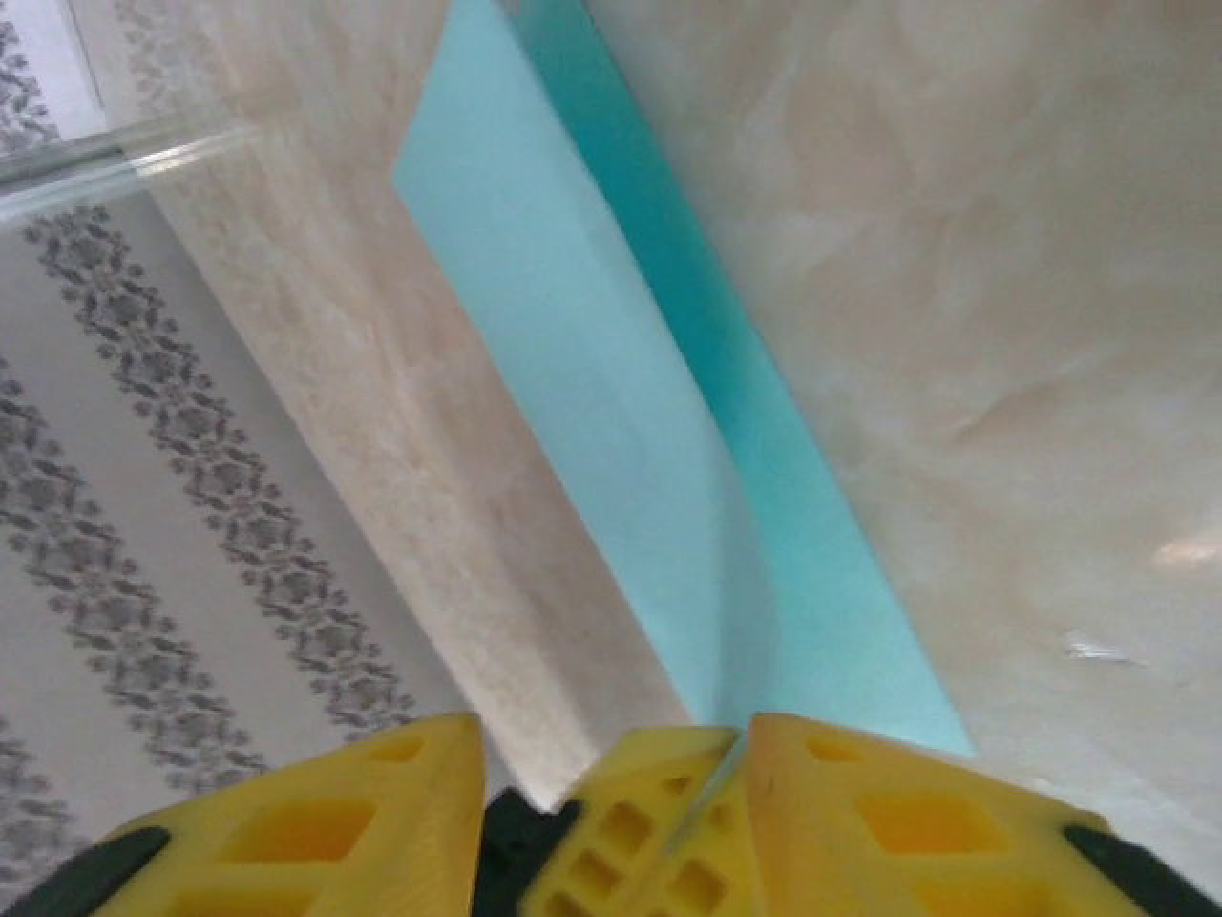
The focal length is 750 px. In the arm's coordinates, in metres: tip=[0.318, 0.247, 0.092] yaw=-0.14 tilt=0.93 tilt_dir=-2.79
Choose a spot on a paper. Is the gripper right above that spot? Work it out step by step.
Paper: at (573, 325)
Where the gripper would land: (979, 441)
Offset right in the image ≈ -0.108 m
Offset up in the image ≈ -0.036 m (measured parallel to the ground, though from here the point appears above the landing spot)
Image right, in the arm's axes = (cos(yaw), sin(yaw)) = (cos(-0.14), sin(-0.14)) = (0.990, -0.140)
Image up, in the arm's axes = (-sin(yaw), cos(yaw)) = (0.140, 0.990)
Move = offset right × image right + offset up × image up = -0.108 × (0.990, -0.140) + (-0.036) × (0.140, 0.990) = (-0.112, -0.021) m
Goal = tip + move = (0.318, 0.247) + (-0.112, -0.021) = (0.206, 0.226) m
Length of the move = √((-0.112)² + (-0.021)²) = 0.114 m
Lined up (within 0.02 m)? 0.114 ≥ 0.02, so no
